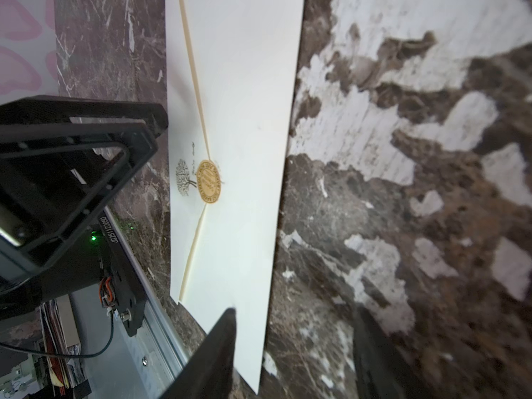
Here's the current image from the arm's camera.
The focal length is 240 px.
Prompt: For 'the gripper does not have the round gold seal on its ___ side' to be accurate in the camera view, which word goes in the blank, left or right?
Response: right

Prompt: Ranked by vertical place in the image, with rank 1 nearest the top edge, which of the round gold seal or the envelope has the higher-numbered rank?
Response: the round gold seal

